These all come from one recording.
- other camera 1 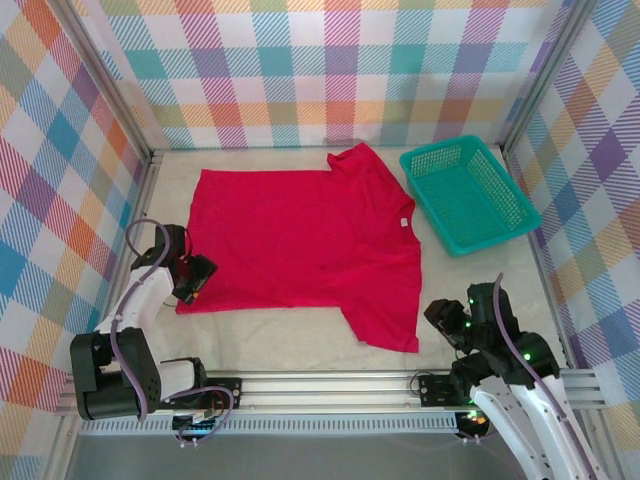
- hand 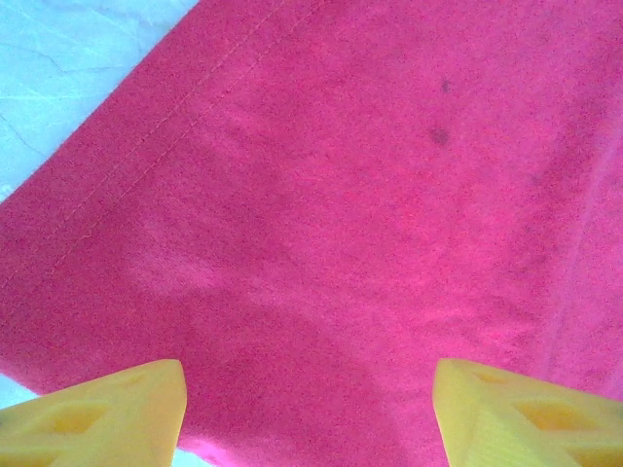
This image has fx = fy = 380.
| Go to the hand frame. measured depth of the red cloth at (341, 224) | 14.0 cm |
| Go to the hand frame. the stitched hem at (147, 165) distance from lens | 11.5 cm |
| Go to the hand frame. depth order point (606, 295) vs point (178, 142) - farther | point (606, 295) |
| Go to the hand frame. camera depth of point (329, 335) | 15.1 cm |
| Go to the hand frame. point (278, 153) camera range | 12.6 cm |
